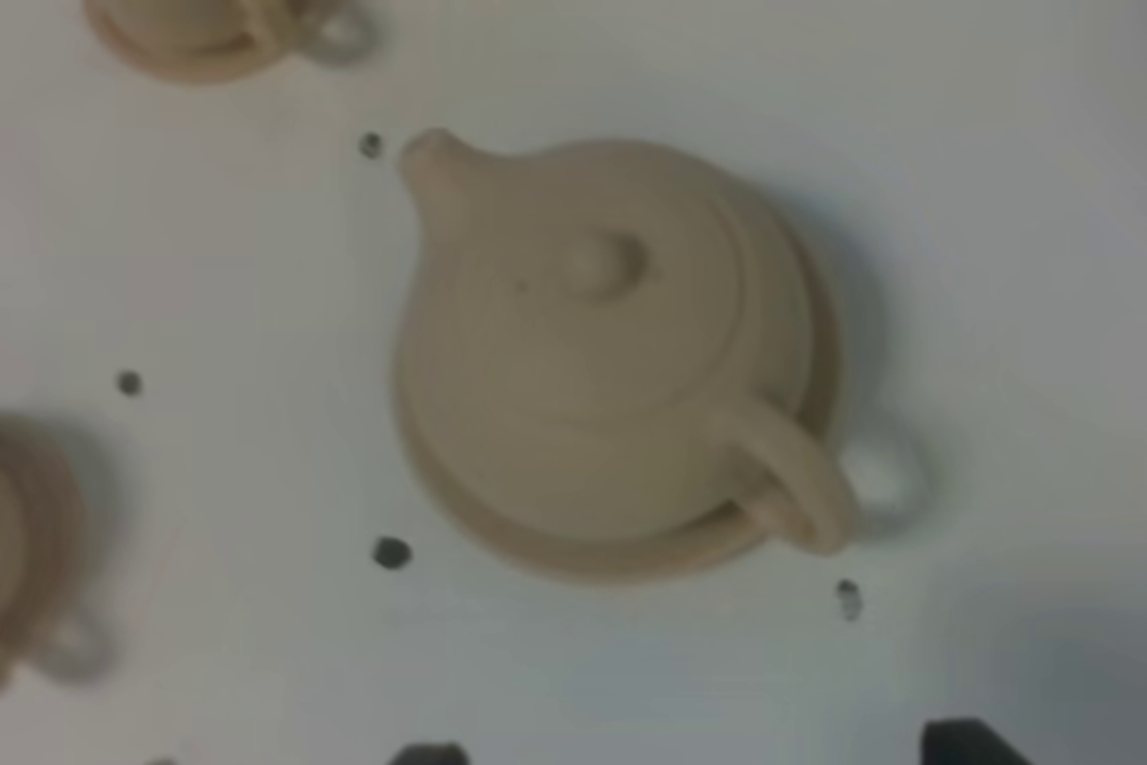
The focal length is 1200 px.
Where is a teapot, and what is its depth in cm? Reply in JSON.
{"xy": [618, 359], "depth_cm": 22.4}
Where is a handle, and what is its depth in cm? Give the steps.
Location: (807, 509)
Endpoints: (721, 415), (848, 542)
Size in the image = √((848 − 721)² + (542 − 415)²) = 180 px
Actual size ≈ 3.7 cm
Depth = focal length × actual size ÷ size in the image = 1200 × 3.7 ÷ 180 = 24.7 cm
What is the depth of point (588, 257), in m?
0.224
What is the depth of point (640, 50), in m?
0.318
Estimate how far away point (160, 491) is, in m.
0.295
